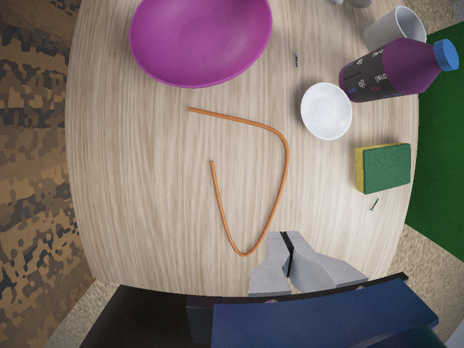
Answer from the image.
Looking at this photo, what's the depth of the mug at pixel <392, 29>?
Close to 18.9 cm.
Which one is less deep in the scene, point <7, 175> or point <437, 234>?
That's point <7, 175>.
What's the distance to the bottle at pixel <397, 70> from the camera position?
Depth: 15.2 cm.
For this image, determine the depth of the bolt at pixel <296, 59>.
About 27.3 cm from the camera.
Depth estimate for point <119, 246>, please.
About 34.4 cm from the camera.
what depth is the bowl at pixel <326, 111> at
I'd say 28.9 cm.
